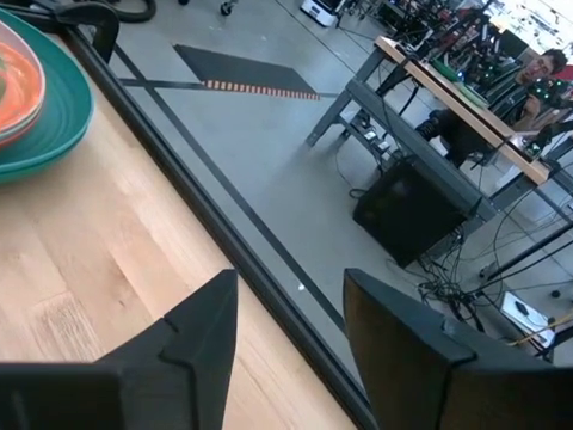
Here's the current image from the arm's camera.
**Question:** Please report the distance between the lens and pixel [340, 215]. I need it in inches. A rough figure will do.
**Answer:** 95

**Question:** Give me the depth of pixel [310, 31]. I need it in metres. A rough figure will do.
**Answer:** 5.18

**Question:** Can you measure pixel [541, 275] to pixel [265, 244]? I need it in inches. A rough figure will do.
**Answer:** 109

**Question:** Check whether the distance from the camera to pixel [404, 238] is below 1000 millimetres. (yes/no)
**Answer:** no

